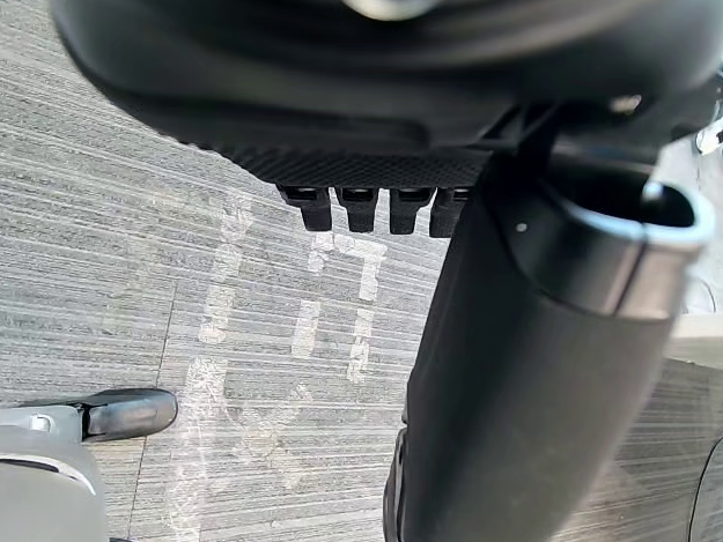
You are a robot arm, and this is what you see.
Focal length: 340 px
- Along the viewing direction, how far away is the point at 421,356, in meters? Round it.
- Estimated at 0.07 m.
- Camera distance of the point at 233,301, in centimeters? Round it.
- Its depth is about 61 cm.
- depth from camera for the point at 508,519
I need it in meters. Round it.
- About 0.06 m from the camera.
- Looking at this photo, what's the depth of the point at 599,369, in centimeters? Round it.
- 4 cm.
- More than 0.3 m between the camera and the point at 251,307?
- Yes
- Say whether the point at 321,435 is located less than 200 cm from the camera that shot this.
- Yes
